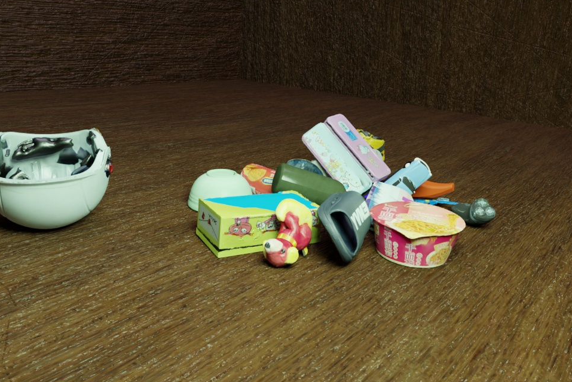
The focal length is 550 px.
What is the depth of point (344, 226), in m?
0.997
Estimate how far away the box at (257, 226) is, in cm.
106.1
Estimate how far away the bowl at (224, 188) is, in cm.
123.9
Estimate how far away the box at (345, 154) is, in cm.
139.0
